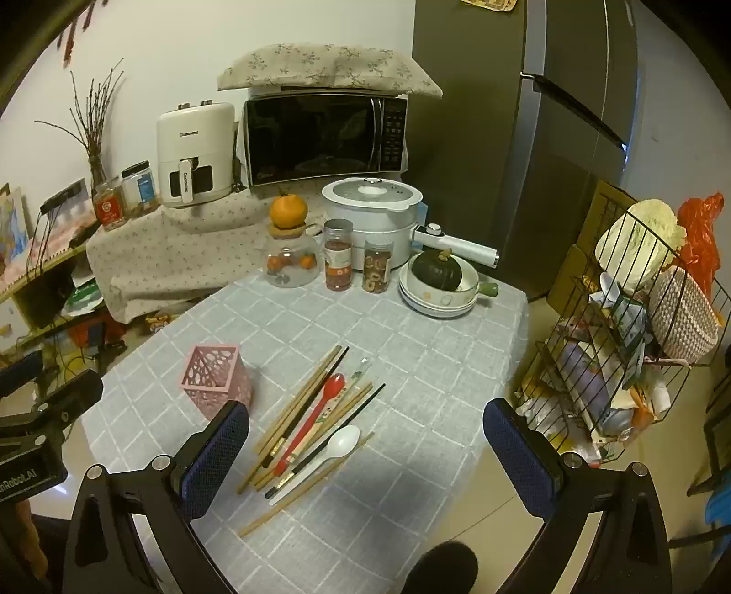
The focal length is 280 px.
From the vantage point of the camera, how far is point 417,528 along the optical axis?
27.3 centimetres

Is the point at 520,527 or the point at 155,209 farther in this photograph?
the point at 155,209

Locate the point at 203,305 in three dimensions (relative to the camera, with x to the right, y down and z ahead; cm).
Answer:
(-36.2, -3.4, 54.5)

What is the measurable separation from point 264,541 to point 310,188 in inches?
32.13

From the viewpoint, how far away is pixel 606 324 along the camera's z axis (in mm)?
362

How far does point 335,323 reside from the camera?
53.0cm

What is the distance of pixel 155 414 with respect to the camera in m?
0.347

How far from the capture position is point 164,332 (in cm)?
47.9

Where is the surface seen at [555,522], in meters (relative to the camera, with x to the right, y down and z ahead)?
(0.045, 0.049, 0.043)

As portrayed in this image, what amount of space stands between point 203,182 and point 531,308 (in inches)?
48.25

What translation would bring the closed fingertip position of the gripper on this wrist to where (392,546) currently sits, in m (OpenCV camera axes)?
(0.029, 0.232, 0.127)

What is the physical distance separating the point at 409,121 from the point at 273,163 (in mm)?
615

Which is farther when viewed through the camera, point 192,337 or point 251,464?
point 192,337

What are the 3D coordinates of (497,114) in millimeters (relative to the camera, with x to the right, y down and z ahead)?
(355, -567, 553)

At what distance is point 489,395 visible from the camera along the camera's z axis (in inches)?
16.73

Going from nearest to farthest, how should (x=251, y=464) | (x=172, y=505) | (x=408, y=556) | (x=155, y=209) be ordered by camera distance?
1. (x=172, y=505)
2. (x=408, y=556)
3. (x=251, y=464)
4. (x=155, y=209)

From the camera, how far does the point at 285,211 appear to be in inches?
20.31

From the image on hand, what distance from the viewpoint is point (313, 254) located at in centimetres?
60.5

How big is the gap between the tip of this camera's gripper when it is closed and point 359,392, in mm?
297

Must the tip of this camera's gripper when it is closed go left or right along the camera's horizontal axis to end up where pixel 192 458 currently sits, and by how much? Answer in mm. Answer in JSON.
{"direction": "left", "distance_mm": 54}

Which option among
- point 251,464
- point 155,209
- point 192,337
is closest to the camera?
point 251,464

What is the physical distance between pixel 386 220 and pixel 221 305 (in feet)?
1.291

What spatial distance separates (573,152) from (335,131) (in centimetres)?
71.3

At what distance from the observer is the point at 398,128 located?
0.666 m

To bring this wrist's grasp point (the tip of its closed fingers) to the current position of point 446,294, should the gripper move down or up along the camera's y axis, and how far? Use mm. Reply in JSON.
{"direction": "up", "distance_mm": 85}

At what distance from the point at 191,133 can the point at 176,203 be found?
202 millimetres
